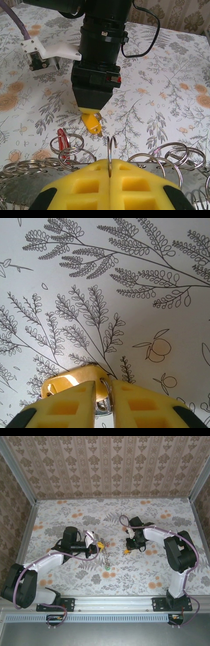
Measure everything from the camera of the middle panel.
From this vantage point, how far off is pixel [100, 382]? Measure in cm. Just the number. 9.7
Give the depth of pixel [110, 353] relative to the camera. Measure in cm. Just the number. 9.4
In this picture, how far from the camera is the table at [156, 284]? Measure in cm. Just the number. 7.9
Pixel [188, 405] and pixel [47, 408]: which is further from the camera? pixel [188, 405]
Tell me if pixel [173, 359] is nearer to the camera than 5 cm. No
how far away is pixel [190, 240] from the camera in this shot
Measure in cm. Just the number. 7.1
quick q: pixel [46, 227] under 12 cm from the cam? Yes
